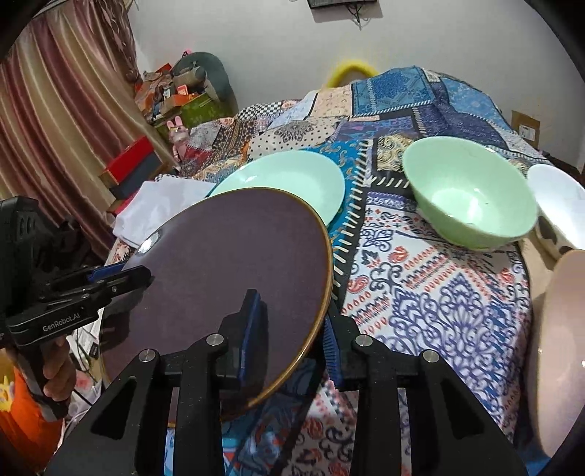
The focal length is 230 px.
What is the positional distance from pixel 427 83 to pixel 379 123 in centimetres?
22.6

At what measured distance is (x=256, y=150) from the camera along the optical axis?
1.785 feet

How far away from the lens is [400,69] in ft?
1.604

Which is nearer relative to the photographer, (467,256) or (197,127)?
(467,256)

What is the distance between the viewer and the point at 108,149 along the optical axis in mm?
1158

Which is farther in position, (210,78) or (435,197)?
(210,78)

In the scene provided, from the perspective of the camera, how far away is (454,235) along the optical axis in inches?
5.58

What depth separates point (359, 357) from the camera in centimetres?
7.1

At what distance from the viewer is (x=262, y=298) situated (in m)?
0.127

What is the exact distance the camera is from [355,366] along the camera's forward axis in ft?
0.221

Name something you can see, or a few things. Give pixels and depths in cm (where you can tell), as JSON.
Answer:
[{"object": "patchwork cloth", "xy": [431, 285], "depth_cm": 14.0}, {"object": "mint-green bowl", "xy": [471, 194], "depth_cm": 18.2}, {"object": "pale pink dish", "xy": [559, 348]}, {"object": "white bowl", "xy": [559, 201]}]

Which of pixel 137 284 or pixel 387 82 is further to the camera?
pixel 387 82

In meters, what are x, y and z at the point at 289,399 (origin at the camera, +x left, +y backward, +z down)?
(-0.002, -0.130, 0.108)

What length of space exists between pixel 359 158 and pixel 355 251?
0.435 ft

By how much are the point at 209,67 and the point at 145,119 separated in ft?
2.029

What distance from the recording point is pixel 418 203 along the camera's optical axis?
0.565ft

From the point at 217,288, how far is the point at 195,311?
2.3 cm

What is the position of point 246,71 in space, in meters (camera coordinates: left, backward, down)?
(0.288, -1.276, -1.240)
